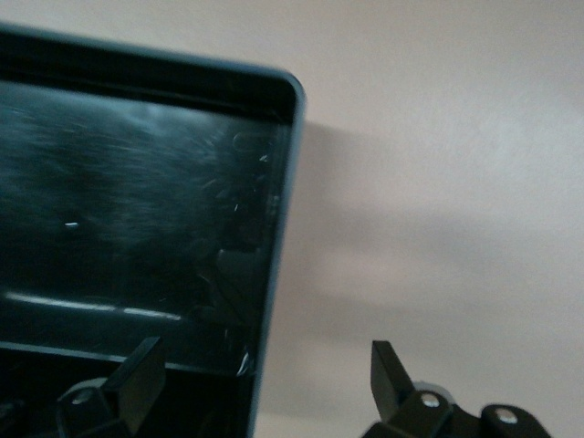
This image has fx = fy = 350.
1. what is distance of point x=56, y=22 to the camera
244mm
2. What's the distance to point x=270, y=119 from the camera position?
259mm
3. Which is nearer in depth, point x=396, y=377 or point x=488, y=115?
point x=396, y=377
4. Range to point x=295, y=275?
285mm
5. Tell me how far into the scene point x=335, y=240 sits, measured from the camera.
280mm
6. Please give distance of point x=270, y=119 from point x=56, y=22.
163mm
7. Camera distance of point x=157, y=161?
263mm
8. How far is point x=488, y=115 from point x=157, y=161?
251mm
